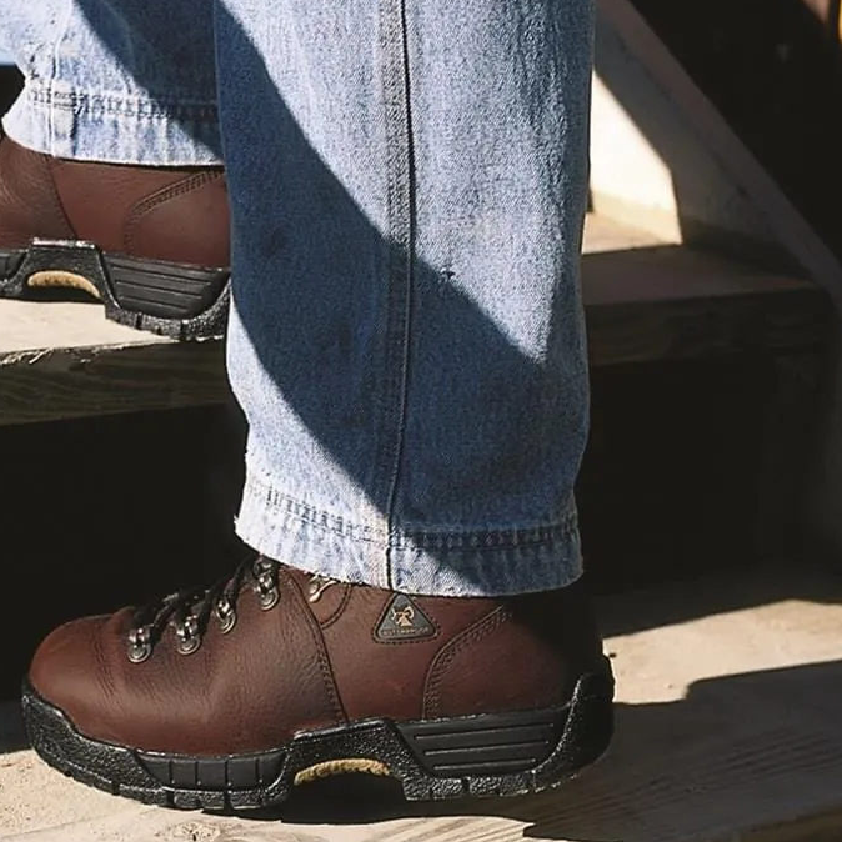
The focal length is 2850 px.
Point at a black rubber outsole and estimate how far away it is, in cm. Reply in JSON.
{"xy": [342, 752], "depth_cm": 153.8}
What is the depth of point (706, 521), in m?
2.02
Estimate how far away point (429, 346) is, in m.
1.43
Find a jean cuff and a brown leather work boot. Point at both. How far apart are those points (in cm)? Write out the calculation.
Jean cuff: at (410, 549), depth: about 147.3 cm
Brown leather work boot: at (320, 691), depth: about 152.3 cm
Difference in the image plane: about 9.0 cm
Depth difference = 152.3 - 147.3 = 5.0 cm
Straight-line distance = sqrt(difference in the image plane^2 + depth difference^2) = sqrt(9.0^2 + 5.0^2) = 10.3 cm
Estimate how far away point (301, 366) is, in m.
1.46
